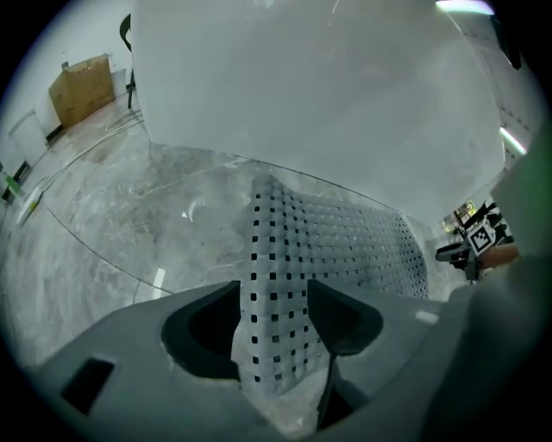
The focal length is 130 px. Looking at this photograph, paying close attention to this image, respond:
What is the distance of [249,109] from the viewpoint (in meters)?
0.240

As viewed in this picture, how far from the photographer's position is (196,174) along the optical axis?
0.925ft

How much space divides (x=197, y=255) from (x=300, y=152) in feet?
1.118

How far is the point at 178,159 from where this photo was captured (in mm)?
294

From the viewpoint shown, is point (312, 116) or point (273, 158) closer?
point (312, 116)

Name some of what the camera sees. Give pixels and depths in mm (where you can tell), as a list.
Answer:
- mat (336, 246): 200 mm
- white tub wall (328, 96)

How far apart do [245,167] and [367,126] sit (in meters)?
0.327

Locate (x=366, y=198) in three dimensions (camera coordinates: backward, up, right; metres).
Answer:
(-0.419, 0.070, 0.333)

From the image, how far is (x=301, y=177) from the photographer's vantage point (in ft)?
1.211

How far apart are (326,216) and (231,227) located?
0.180 meters

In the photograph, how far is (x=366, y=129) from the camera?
0.788ft

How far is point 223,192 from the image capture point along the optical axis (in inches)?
10.83

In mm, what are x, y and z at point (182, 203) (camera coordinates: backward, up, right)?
(-238, 31, -197)

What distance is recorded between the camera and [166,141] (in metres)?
0.299

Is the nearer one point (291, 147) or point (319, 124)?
point (319, 124)

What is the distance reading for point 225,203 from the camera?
26.3 cm

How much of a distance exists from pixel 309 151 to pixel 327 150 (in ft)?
0.161

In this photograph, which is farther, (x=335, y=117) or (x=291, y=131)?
(x=291, y=131)
